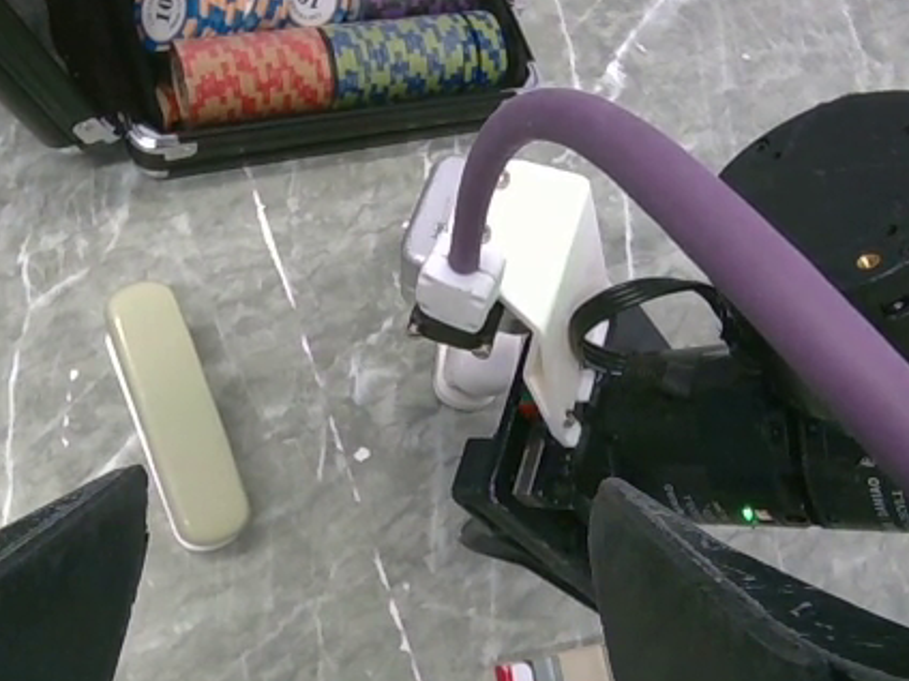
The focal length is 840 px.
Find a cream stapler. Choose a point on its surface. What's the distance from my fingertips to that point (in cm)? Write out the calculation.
Where the fingertips would meet: pixel (366, 493), depth ~ 14.9 cm
Cream stapler: pixel (176, 416), depth ~ 31.7 cm
Ahead = object depth - fingertip depth = 31.7 - 14.9 = 16.8 cm
Right of the fingertips ~ -7.8 cm
Down from the fingertips ~ -0.9 cm
Distance = sqrt(ahead**2 + right**2 + down**2) = sqrt(16.8**2 + (-7.8)**2 + (-0.9)**2) = 18.5 cm
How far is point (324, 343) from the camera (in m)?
0.389
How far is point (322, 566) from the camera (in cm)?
35.7
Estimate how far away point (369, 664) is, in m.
0.349
